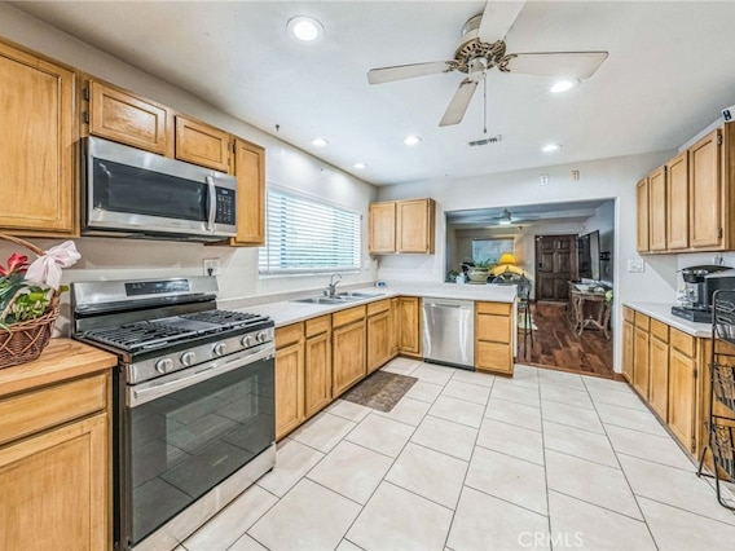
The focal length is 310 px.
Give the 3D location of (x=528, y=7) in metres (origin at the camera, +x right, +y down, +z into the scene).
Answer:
(0.74, -1.24, 1.46)

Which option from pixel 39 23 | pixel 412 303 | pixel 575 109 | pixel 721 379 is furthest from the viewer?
pixel 412 303

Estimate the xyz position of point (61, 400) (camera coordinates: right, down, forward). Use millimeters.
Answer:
(-1142, 465, 1148)

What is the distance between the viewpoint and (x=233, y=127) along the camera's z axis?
2578 millimetres

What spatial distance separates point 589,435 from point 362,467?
5.70ft

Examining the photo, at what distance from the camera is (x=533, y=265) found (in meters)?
9.02

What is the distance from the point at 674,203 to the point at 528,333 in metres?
3.38

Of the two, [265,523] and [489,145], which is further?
[489,145]

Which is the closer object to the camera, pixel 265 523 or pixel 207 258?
pixel 265 523

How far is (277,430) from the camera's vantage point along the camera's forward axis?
7.04ft

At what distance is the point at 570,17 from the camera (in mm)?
1534

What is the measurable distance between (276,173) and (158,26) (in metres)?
1.48

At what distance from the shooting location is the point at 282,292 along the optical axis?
3.10 metres

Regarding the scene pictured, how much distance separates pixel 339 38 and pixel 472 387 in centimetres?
311

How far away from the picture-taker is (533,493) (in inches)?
70.1

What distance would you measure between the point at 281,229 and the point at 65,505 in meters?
2.41

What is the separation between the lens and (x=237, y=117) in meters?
2.58

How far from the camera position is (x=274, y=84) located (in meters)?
2.11

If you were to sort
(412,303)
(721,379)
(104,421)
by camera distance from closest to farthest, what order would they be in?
(104,421) → (721,379) → (412,303)

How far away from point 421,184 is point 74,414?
433 centimetres

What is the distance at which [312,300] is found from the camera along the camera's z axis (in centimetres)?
335

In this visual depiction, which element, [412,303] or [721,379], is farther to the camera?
[412,303]

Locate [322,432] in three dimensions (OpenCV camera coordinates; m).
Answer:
(-0.34, 1.19, 2.37)
